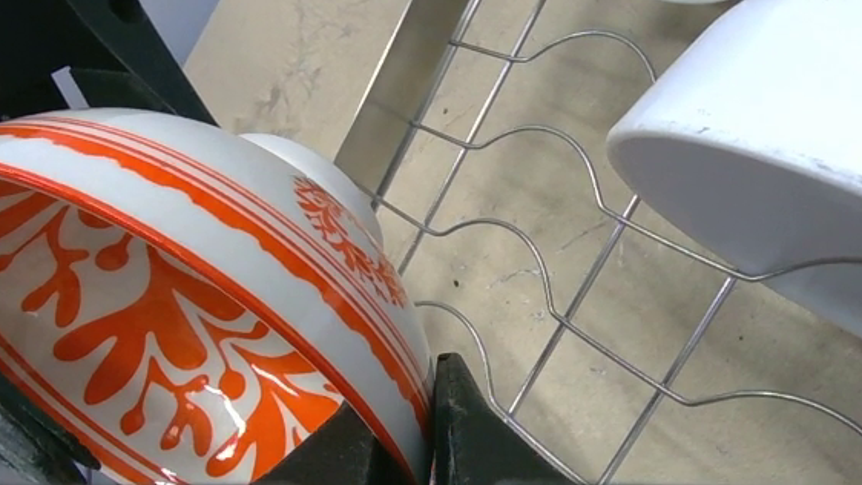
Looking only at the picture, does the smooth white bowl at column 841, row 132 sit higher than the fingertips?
yes
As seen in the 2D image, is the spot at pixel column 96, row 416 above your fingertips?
no
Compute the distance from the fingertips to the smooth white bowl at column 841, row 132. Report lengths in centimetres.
approximately 9 centimeters
